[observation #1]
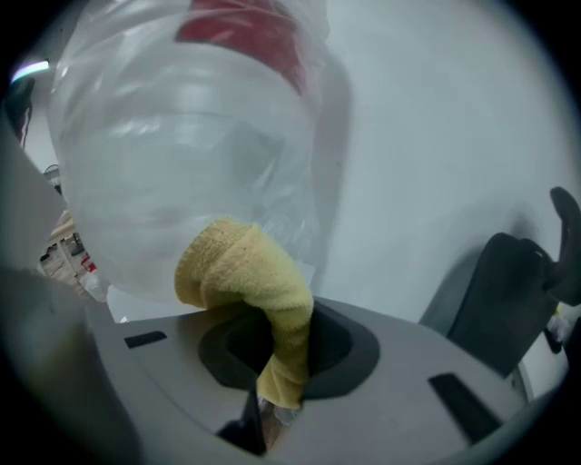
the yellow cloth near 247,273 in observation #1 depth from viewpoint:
3 inches
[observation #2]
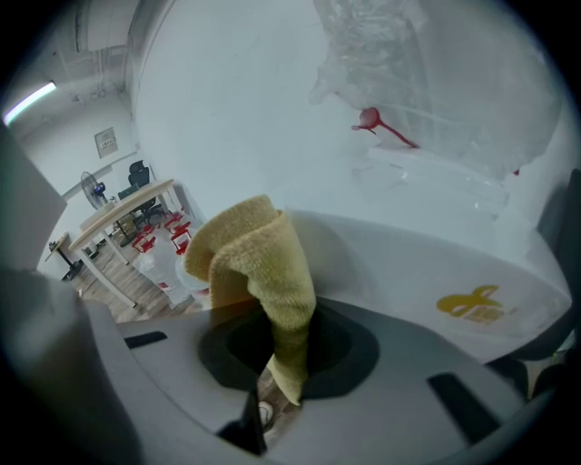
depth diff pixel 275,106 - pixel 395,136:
3 inches
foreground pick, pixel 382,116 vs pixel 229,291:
Pixel 229,291
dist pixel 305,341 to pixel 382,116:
14 inches
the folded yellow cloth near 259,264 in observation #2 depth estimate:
3 inches
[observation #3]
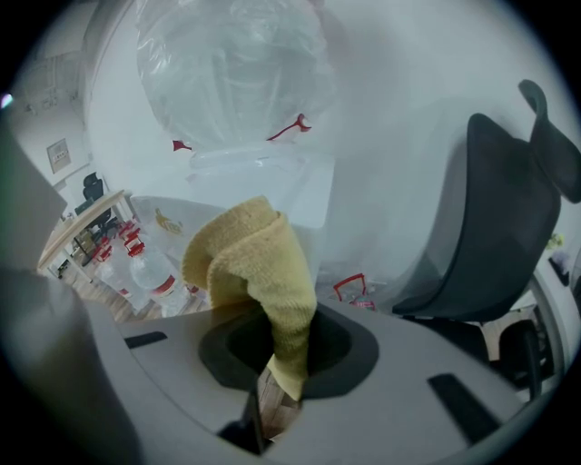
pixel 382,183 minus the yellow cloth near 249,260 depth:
8 inches
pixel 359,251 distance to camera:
16 inches
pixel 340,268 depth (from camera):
18 inches
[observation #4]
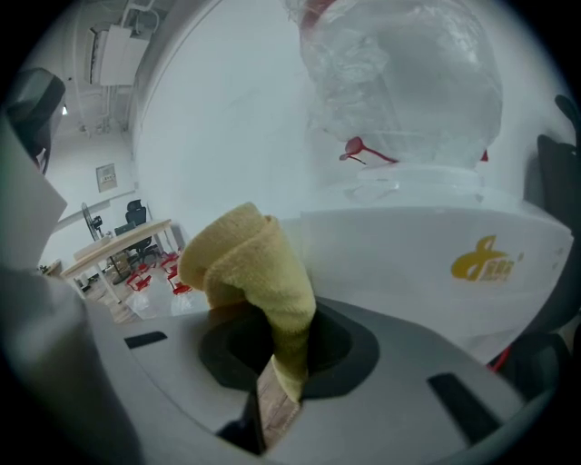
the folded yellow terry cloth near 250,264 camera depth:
3 inches
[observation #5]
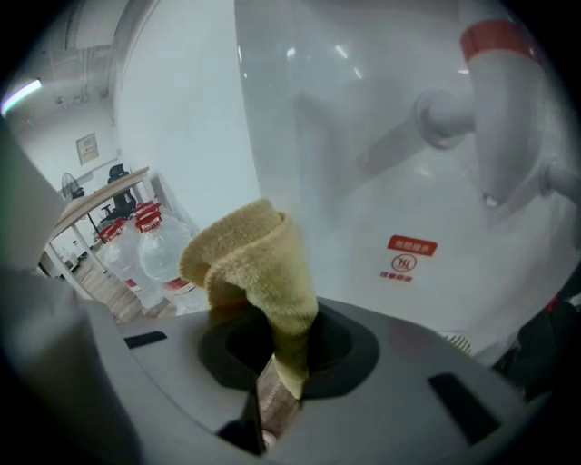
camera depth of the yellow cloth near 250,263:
3 inches
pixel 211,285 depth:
3 inches
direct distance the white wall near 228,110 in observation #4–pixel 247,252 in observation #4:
23 inches
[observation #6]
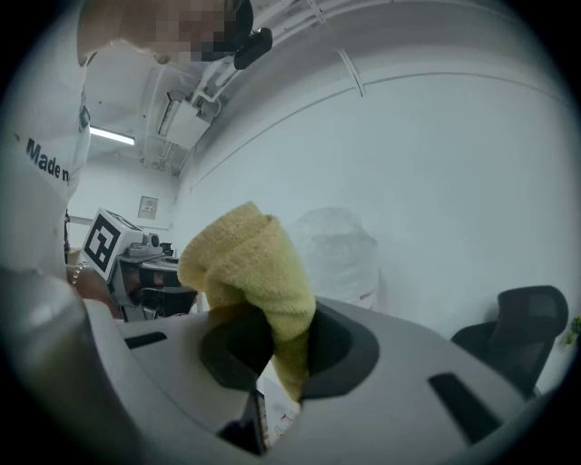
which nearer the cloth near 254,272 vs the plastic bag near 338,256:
The cloth
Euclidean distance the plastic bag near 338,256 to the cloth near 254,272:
9 inches
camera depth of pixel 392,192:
17 inches
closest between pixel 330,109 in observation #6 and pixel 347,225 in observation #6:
Pixel 347,225 in observation #6
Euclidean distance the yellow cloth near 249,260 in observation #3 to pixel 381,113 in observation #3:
13 inches
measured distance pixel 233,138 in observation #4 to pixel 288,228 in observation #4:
15 inches
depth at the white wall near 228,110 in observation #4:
15 inches
